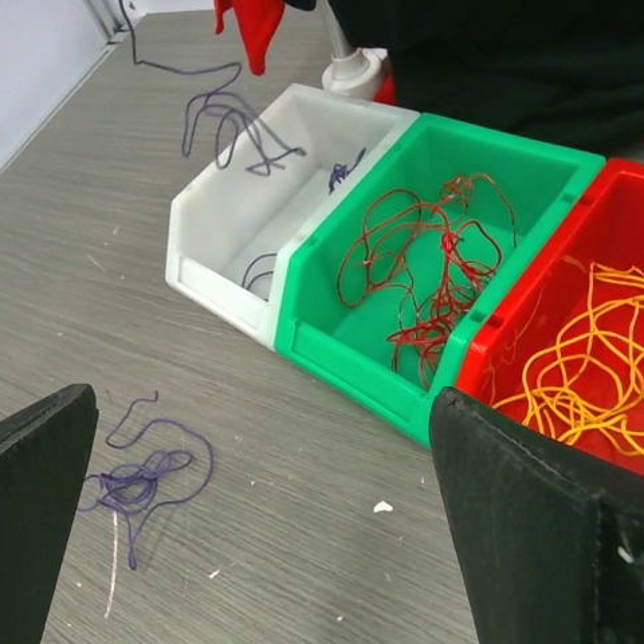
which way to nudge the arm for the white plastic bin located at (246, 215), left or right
left
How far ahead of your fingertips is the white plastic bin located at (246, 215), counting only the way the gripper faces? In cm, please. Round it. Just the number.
29
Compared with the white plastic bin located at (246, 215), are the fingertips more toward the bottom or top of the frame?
bottom
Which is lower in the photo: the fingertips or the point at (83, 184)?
the fingertips
